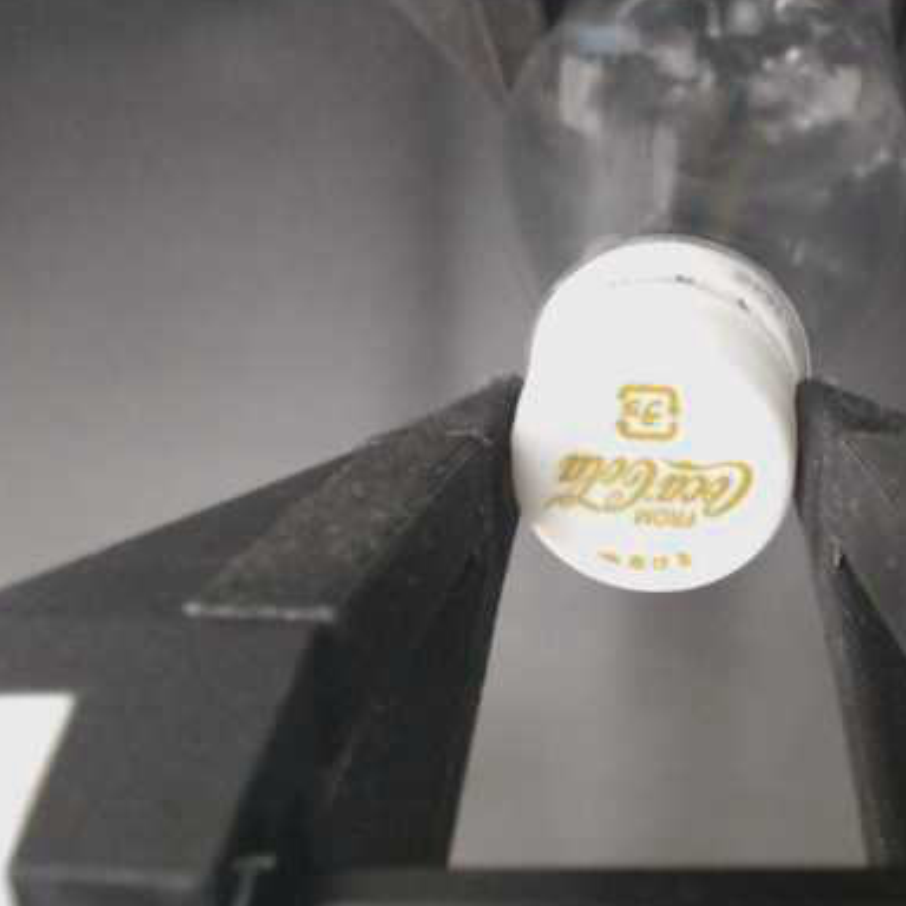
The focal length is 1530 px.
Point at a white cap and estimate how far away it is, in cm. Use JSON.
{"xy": [666, 359], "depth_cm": 15.8}
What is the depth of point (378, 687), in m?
0.110
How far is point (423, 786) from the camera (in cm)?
12.6
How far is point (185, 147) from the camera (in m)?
0.366
